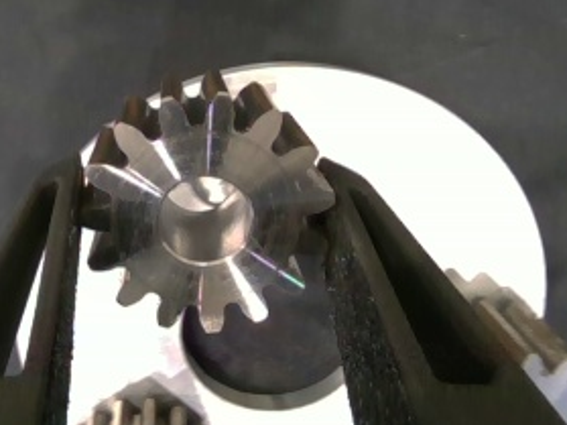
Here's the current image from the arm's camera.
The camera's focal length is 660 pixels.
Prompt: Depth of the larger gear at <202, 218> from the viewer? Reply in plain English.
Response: The z-distance from the camera to the larger gear at <202, 218> is 10.8cm.

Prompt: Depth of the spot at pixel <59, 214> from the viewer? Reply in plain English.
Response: The z-distance from the camera to the spot at pixel <59, 214> is 9.7cm.

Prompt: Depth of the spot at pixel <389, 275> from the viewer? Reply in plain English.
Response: The z-distance from the camera to the spot at pixel <389, 275> is 10.3cm.

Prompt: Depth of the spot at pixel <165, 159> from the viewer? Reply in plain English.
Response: The z-distance from the camera to the spot at pixel <165, 159> is 10.3cm.

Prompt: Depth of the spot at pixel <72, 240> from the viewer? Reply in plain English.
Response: The z-distance from the camera to the spot at pixel <72, 240> is 9.7cm.

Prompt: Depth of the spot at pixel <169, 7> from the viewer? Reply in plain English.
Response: The z-distance from the camera to the spot at pixel <169, 7> is 14.9cm.

